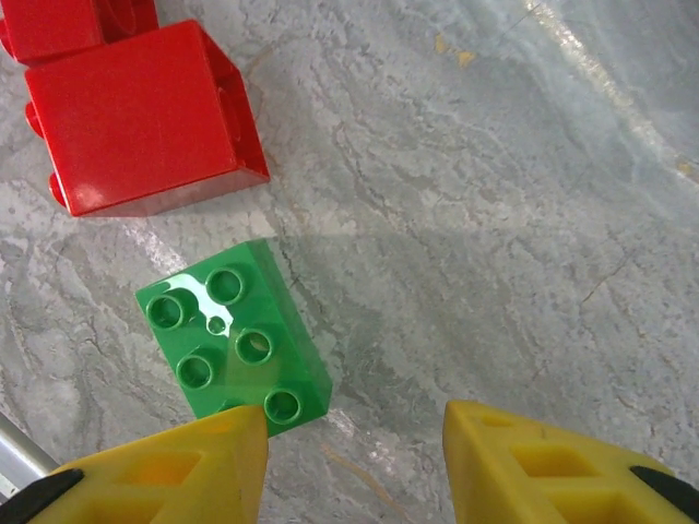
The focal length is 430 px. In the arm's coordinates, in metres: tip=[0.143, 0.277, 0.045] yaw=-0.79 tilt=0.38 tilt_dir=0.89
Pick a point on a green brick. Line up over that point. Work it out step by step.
Green brick: at (235, 344)
Spot straight below the gripper: (359, 377)
Error right in the image ≈ -0.030 m
Error up in the image ≈ 0.015 m
Image right, in the arm's axes = (cos(yaw), sin(yaw)) = (cos(-0.79), sin(-0.79)) = (0.704, -0.710)
Image up, in the arm's axes = (-sin(yaw), cos(yaw)) = (0.710, 0.704)
Move = error right × image right + error up × image up = -0.030 × (0.704, -0.710) + 0.015 × (0.710, 0.704) = (-0.010, 0.032) m
New position = tip + move = (0.143, 0.277) + (-0.010, 0.032) = (0.133, 0.309) m
Distance to move = √((-0.010)² + 0.032²) = 0.034 m
Lined up to begin with (within 0.02 m)? 0.034 ≥ 0.02, so no
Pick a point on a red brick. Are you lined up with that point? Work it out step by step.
Red brick: at (142, 115)
Spot straight below the gripper: (359, 377)
Error right in the image ≈ -0.043 m
Error up in the image ≈ 0.067 m
Image right, in the arm's axes = (cos(yaw), sin(yaw)) = (cos(-0.79), sin(-0.79)) = (0.704, -0.710)
Image up, in the arm's axes = (-sin(yaw), cos(yaw)) = (0.710, 0.704)
Move = error right × image right + error up × image up = -0.043 × (0.704, -0.710) + 0.067 × (0.710, 0.704) = (0.017, 0.078) m
New position = tip + move = (0.143, 0.277) + (0.017, 0.078) = (0.160, 0.355) m
Distance to move = √(0.017² + 0.078²) = 0.080 m
Lined up (within 0.02 m)? 0.080 ≥ 0.02, so no
